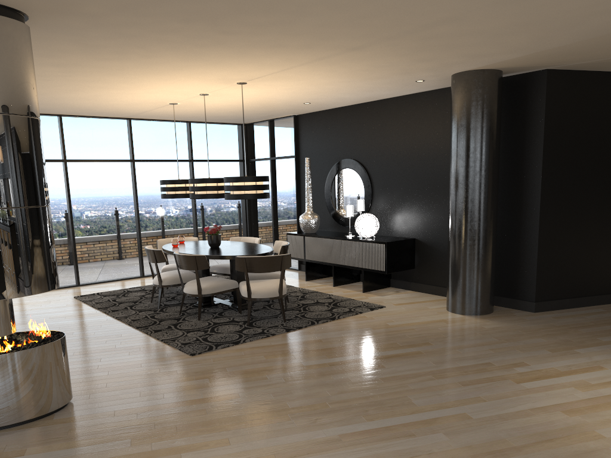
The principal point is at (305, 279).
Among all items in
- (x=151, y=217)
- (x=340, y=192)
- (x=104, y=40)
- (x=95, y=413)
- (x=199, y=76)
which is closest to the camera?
(x=95, y=413)

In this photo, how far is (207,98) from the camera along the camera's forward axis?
7.05 metres

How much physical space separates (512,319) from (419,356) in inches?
68.9

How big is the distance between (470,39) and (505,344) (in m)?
2.78

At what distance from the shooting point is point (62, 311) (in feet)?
22.9

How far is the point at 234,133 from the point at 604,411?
8.31 meters

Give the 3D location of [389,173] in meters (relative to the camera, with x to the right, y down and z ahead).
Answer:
(1.23, -1.54, 7.67)

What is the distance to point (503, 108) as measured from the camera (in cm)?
618

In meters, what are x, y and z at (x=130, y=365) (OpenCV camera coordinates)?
(-1.59, 0.78, 4.80)

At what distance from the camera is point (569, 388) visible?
13.1 feet

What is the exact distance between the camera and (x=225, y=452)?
3193 millimetres

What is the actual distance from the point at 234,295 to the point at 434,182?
10.1 feet

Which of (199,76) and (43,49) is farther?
(199,76)

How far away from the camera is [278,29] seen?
13.1ft

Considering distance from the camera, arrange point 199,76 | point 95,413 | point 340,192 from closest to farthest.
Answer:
point 95,413, point 199,76, point 340,192

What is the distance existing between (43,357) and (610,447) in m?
3.71

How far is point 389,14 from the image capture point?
3.68 m

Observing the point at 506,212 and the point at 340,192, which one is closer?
the point at 506,212

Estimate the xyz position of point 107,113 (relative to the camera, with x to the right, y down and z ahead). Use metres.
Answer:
(-3.10, -2.60, 8.26)

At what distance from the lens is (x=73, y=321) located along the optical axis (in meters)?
6.45

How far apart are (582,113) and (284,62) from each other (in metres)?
3.45

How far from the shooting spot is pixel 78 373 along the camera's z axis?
15.2ft

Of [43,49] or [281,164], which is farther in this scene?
[281,164]
